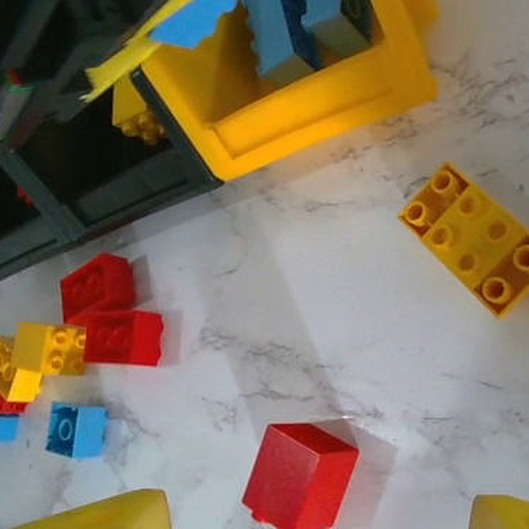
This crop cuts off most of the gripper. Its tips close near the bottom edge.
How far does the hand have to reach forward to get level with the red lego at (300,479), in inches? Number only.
4.5
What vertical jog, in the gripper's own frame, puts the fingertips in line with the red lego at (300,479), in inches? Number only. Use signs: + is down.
3.7
